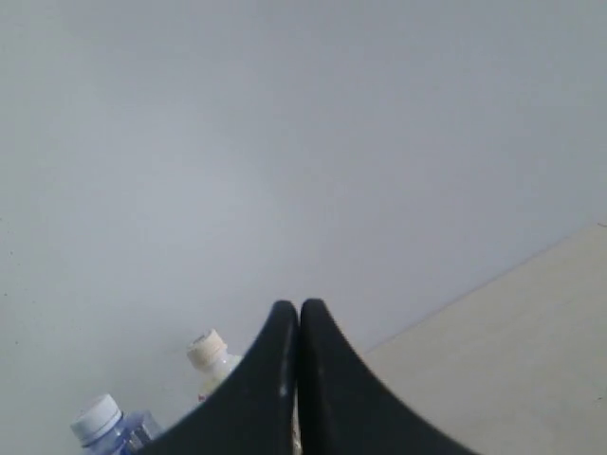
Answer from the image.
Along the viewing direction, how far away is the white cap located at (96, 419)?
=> Roughly 13.0 in
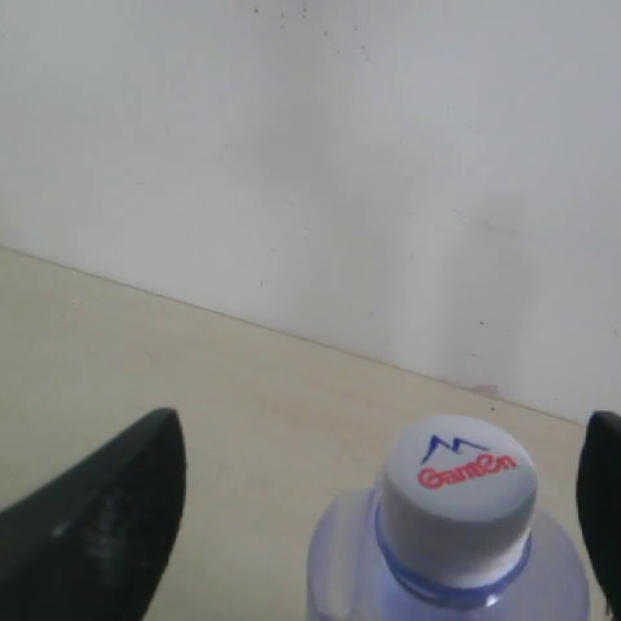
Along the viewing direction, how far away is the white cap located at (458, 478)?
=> Roughly 5.2 in
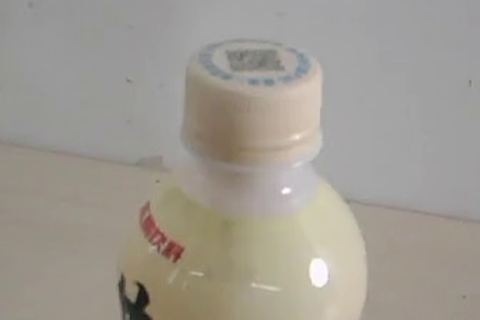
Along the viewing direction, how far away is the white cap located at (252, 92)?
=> Roughly 5.5 in
